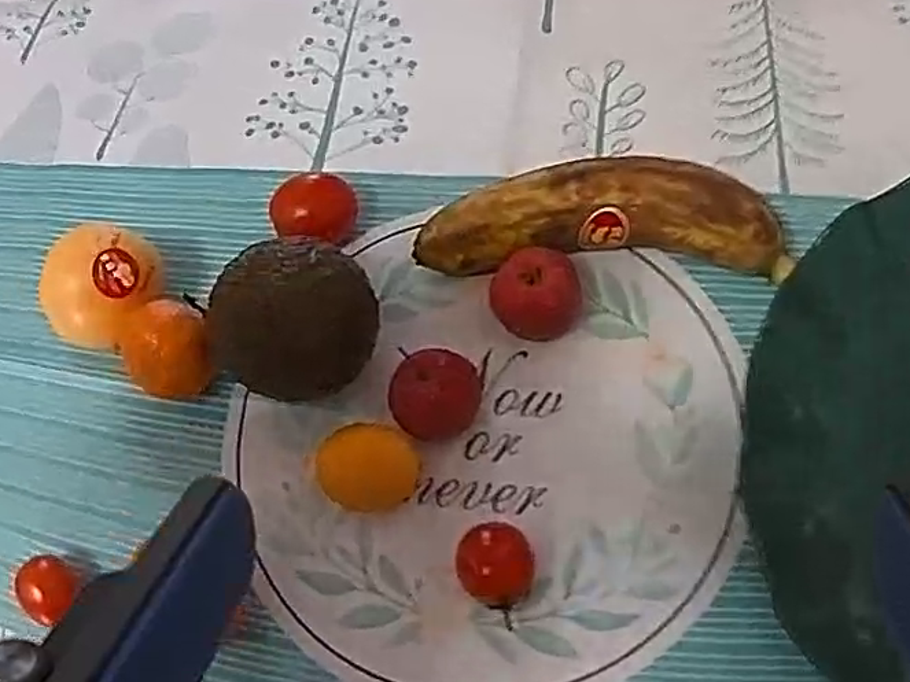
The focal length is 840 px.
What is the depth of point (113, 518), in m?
0.296
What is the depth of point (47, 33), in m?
0.444
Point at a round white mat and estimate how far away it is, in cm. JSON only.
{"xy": [638, 615], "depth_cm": 27.1}
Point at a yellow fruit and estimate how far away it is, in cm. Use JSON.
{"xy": [367, 464], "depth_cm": 27.9}
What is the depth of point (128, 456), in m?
0.308
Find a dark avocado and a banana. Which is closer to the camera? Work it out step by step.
Dark avocado: at (295, 320), depth: about 27.4 cm
Banana: at (597, 217), depth: about 31.9 cm
Comparison: 27.4 < 31.9
Answer: dark avocado
